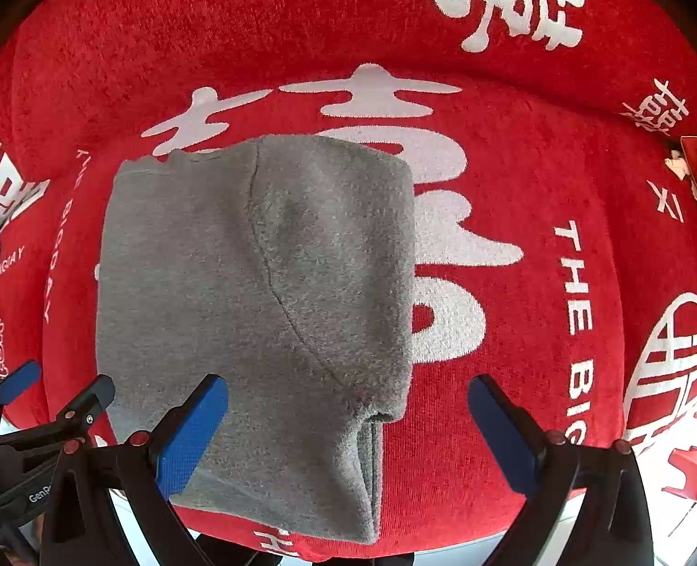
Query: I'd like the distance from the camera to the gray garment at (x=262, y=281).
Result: 144 millimeters
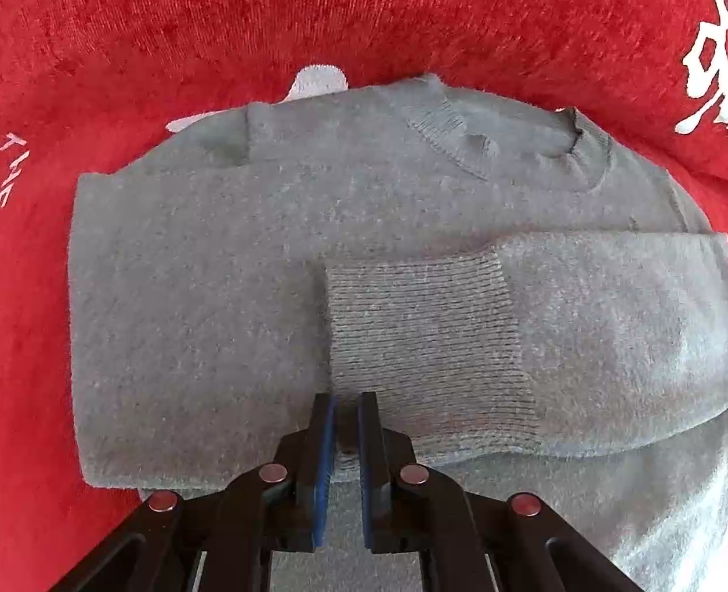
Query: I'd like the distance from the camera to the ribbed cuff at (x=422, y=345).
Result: 142 millimeters
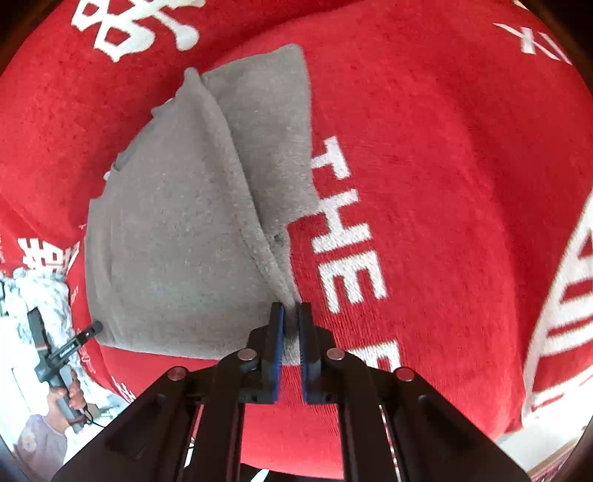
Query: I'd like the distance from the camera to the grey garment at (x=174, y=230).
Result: 153 millimeters
